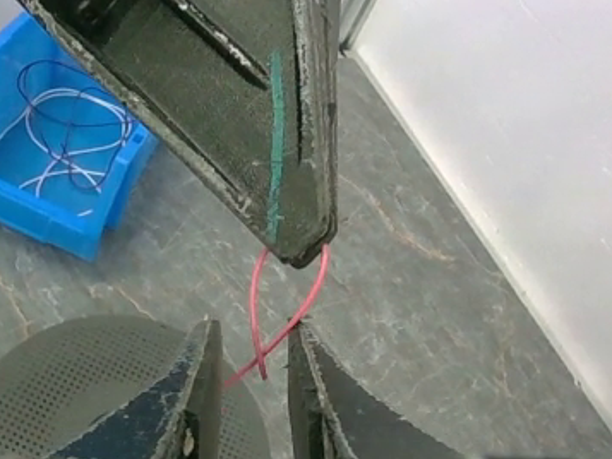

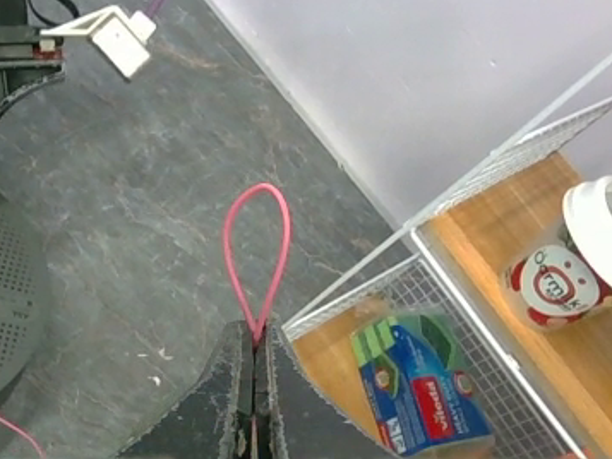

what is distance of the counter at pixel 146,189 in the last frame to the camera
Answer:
62.4 cm
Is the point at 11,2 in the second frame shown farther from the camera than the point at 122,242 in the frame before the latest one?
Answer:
no
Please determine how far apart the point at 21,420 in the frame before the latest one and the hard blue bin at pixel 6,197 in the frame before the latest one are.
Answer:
19.2 cm
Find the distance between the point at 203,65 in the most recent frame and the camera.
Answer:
75.9 cm
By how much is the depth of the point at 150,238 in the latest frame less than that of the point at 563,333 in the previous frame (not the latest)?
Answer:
15.5 cm
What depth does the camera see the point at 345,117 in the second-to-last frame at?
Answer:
85.3 cm
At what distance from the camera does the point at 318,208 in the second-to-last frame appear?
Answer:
13.3 cm
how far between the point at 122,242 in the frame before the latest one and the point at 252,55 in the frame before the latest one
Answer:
48.6 cm
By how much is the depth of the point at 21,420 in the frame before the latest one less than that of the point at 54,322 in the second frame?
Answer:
10.7 cm
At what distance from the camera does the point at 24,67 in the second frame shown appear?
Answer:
40.7 cm
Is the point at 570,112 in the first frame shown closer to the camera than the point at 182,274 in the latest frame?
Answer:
no
